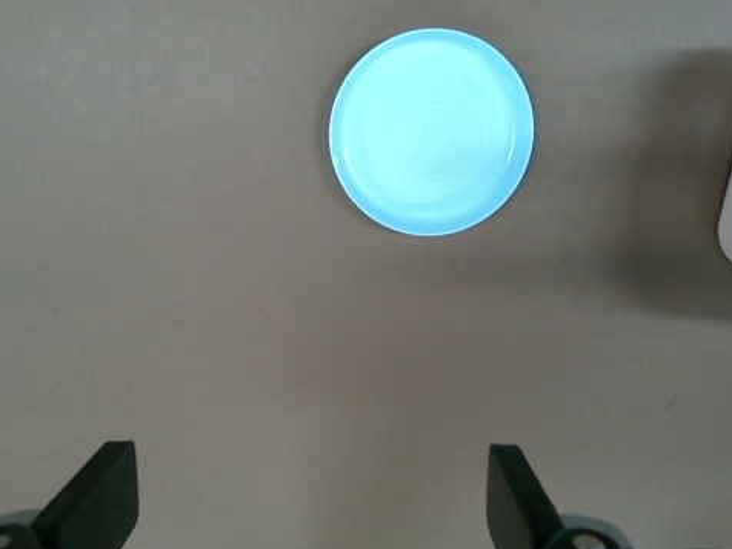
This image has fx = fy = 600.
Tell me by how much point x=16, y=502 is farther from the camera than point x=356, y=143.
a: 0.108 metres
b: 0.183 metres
a
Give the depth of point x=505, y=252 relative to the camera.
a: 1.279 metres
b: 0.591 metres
b
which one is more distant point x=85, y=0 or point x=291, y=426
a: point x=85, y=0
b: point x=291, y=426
b
